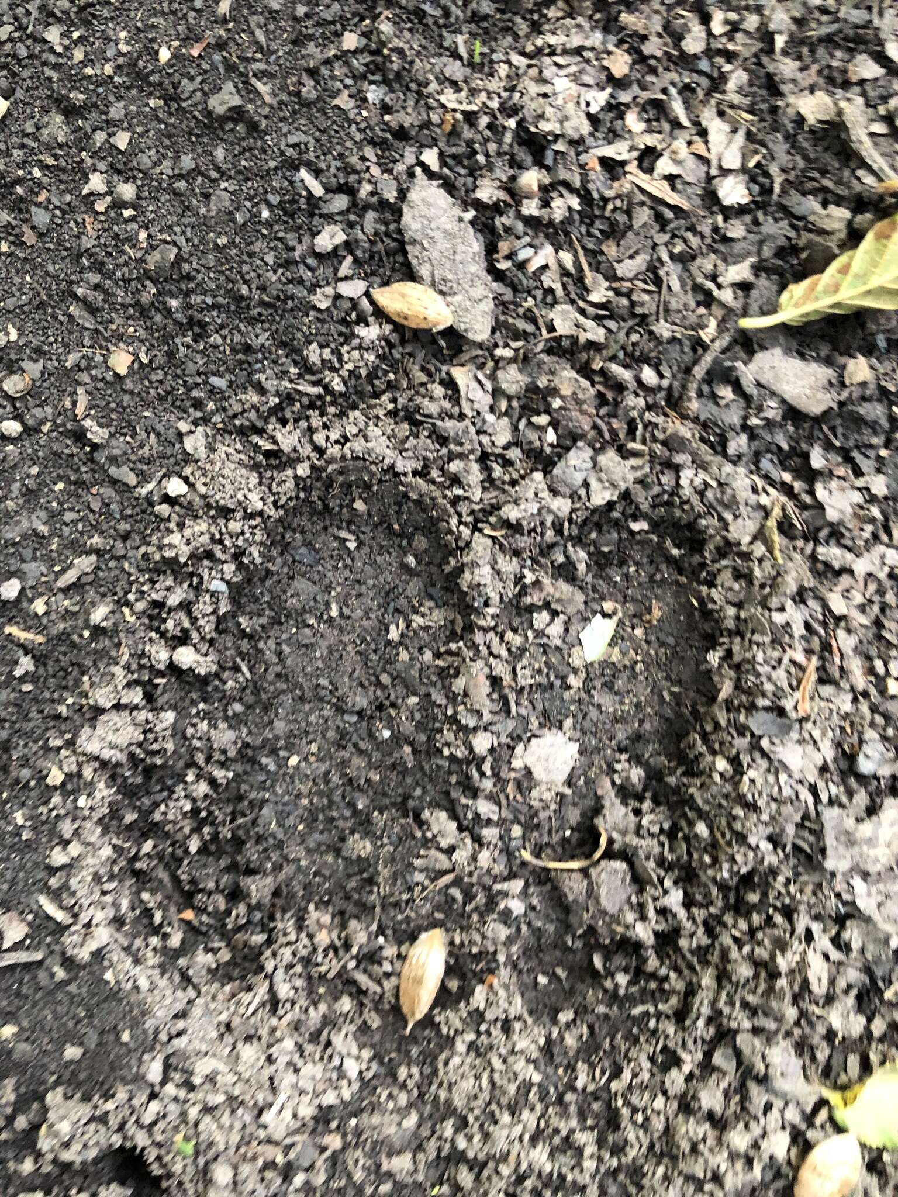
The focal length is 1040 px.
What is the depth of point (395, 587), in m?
0.149
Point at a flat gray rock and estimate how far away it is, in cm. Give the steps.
Pixel: (448, 258)
Edges: (414, 183), (485, 340)
Size in the image = sqrt((485 - 414)^2 + (340 - 183)^2) = 172 px
Actual size: about 2.4 cm
Distance = focal length * actual size / size in the image = 1040 * 2.4 / 172 = 14.5 cm
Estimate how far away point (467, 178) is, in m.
0.148
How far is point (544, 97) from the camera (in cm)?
14.9
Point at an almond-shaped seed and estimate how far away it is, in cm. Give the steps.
Pixel: (421, 976)
Edges: (406, 1033), (437, 927)
Size in the image = sqrt((437 - 406)^2 + (1033 - 927)^2) = 110 px
Actual size: about 1.5 cm
Distance = focal length * actual size / size in the image = 1040 * 1.5 / 110 = 14.2 cm
